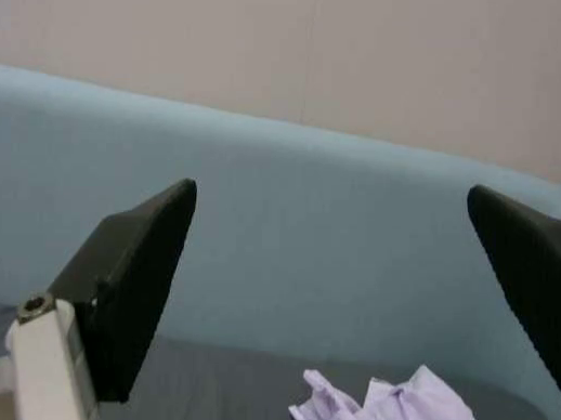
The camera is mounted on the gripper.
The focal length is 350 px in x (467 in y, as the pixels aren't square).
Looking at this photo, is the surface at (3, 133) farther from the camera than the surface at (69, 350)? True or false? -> true
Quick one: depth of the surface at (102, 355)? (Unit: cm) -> The surface at (102, 355) appears at a camera distance of 8 cm.
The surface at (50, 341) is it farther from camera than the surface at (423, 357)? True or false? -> false
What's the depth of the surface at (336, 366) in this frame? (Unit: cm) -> Relative to the camera, the surface at (336, 366) sits at a depth of 74 cm.
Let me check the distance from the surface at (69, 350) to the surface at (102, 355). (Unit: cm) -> The actual distance between the surface at (69, 350) and the surface at (102, 355) is close to 1 cm.
